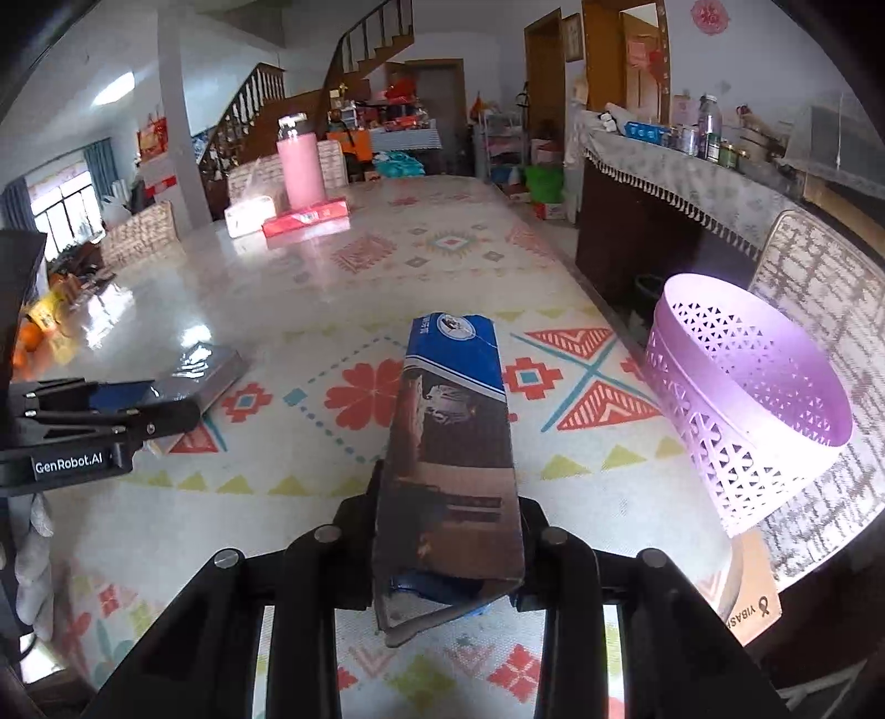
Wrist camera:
toward the pink bottle, the camera-relative depth direction for the purple perforated basket at (726, 375): farther
To place the pink bottle at the purple perforated basket at (726, 375), the robot would have to move it horizontally to the right in the image.
For the purple perforated basket at (726, 375) to get to the cardboard box at (449, 530), it must be dragged across the image to the left.
The vertical direction in the picture that takes the pink bottle to the cardboard box at (449, 530) is down.
